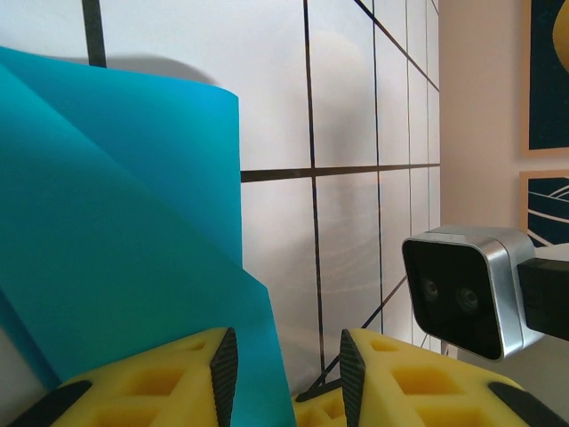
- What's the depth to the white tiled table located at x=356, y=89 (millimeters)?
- 209 mm
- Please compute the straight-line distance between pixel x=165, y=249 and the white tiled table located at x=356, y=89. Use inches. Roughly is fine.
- 7 in
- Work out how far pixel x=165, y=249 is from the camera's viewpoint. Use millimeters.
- 79 mm
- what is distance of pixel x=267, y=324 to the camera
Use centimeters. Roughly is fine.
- 11 cm
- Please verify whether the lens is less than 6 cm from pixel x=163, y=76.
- No
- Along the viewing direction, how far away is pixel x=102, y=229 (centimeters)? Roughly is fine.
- 7 cm
